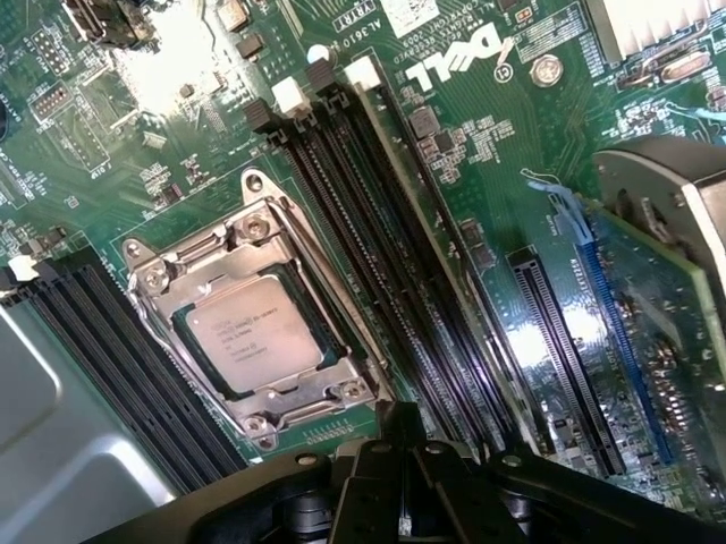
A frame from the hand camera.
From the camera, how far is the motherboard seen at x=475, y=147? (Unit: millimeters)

Approximately 134 millimeters.

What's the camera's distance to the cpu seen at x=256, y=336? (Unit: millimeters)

161 millimeters.

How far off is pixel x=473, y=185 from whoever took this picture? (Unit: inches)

Depth: 5.4 inches.

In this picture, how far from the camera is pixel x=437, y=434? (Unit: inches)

The depth is 6.8 inches.

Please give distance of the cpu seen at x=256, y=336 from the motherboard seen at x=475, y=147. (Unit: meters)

Around 0.098 meters, point to point.

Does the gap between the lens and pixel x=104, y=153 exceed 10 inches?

no

